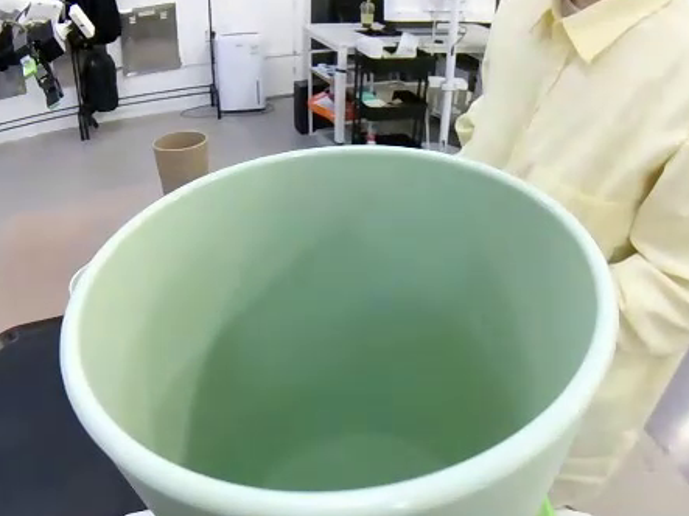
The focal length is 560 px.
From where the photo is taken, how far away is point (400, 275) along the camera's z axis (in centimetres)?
14.0

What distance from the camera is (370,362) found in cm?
15.6

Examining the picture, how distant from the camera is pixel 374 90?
3.088 m

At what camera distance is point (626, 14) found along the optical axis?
506mm

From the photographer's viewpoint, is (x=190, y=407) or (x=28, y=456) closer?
(x=190, y=407)

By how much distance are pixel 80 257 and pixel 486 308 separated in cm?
85.6

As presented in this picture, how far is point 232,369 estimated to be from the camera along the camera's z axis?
143 millimetres

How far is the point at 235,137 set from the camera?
3664mm

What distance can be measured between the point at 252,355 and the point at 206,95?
4.385 m

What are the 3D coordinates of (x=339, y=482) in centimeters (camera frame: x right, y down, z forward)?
(-0.2, 7.0, 16.7)

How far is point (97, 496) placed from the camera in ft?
1.583

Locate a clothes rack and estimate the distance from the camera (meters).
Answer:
(212,24), 3.908 meters

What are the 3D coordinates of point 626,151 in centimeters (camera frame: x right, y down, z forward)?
(29.5, -11.6, 53.8)

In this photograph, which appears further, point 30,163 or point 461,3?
point 30,163

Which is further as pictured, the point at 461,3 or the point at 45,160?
the point at 45,160

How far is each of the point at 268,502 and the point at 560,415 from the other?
1.48 inches

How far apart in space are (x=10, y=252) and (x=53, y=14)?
447 millimetres

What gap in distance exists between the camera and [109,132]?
3809 millimetres
